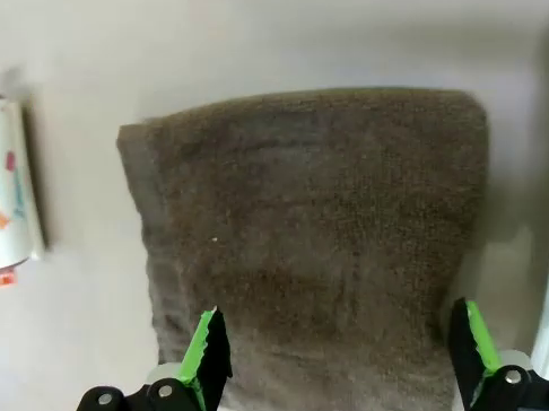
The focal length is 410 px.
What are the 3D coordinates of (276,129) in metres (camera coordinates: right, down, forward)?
(0.001, -0.029, 0.154)

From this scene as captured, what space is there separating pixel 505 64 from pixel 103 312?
25.5 centimetres

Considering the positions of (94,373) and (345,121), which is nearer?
(345,121)

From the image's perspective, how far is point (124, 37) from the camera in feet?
0.613

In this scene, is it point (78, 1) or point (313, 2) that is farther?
point (78, 1)

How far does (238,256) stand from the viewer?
174mm

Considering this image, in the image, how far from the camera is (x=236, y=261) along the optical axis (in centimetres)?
17.5

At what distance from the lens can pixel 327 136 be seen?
14.7cm

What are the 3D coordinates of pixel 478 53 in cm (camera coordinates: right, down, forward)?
(7.3, -5.4, 12.9)

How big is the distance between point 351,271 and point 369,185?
0.034 metres

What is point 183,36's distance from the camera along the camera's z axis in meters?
0.174

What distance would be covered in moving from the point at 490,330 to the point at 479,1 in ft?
0.419

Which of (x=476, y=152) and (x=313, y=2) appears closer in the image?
(x=476, y=152)

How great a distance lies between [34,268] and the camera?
0.881 feet

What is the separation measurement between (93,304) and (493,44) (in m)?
0.261

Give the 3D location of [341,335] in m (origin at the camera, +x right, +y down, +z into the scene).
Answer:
(0.028, 0.054, 0.163)

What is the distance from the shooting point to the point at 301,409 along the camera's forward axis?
0.603 feet

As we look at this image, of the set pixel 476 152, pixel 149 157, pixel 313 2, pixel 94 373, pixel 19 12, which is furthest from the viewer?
pixel 94 373

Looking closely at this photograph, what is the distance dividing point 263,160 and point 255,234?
31mm

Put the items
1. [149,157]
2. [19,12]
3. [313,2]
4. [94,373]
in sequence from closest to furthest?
[313,2], [149,157], [19,12], [94,373]

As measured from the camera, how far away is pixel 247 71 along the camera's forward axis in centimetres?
16.6

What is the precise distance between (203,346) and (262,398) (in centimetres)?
10.0

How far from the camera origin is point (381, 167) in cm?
14.1
